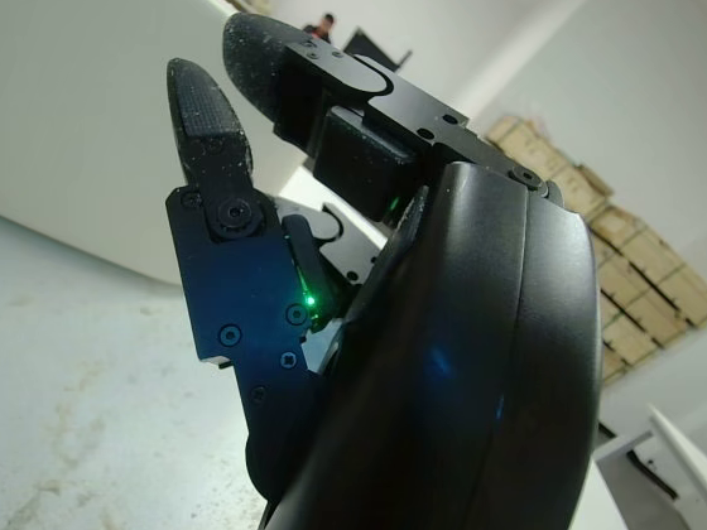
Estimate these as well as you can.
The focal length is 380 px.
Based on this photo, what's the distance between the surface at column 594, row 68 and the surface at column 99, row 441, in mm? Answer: About 3148mm.
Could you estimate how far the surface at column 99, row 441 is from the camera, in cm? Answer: About 17.1cm.
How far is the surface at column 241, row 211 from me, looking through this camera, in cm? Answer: About 7.6cm.
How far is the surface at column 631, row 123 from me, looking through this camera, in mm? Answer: About 2540mm.
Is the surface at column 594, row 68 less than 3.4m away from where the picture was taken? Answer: Yes.
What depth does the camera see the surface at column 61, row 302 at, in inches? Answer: About 8.0in.
